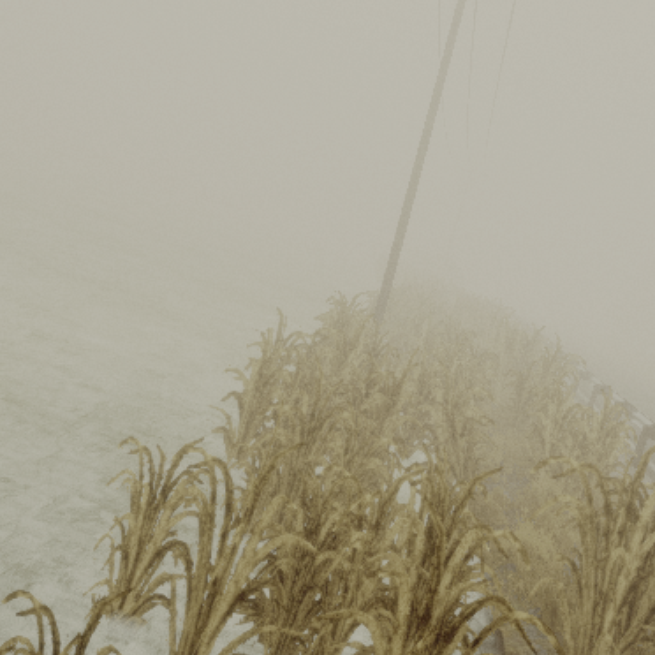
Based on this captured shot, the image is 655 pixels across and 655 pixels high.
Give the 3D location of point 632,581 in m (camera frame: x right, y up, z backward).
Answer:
(2.26, -1.83, -4.39)

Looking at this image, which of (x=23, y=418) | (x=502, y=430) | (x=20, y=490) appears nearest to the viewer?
(x=20, y=490)

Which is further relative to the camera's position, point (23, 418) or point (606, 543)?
point (23, 418)

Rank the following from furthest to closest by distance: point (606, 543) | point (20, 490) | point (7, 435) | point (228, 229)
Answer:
point (228, 229) → point (7, 435) → point (20, 490) → point (606, 543)

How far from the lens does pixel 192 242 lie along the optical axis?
94.5ft

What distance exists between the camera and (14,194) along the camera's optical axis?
25471 millimetres

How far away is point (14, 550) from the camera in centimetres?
494

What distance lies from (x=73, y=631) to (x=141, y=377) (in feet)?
17.0

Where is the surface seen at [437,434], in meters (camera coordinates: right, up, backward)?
(1.53, -1.41, -8.02)

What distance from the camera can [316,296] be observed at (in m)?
23.4

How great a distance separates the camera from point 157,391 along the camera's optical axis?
892 cm

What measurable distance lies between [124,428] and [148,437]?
332mm

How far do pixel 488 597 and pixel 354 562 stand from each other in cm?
130

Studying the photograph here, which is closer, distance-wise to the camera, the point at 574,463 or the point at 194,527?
the point at 574,463

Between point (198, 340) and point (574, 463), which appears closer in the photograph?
point (574, 463)

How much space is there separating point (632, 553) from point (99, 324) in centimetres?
968

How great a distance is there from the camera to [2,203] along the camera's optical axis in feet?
72.3

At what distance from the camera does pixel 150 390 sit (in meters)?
8.90

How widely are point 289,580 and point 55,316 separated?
8482 mm

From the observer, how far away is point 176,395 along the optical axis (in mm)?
9033

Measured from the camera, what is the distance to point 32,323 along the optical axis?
33.1 ft

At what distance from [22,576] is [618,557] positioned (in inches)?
176
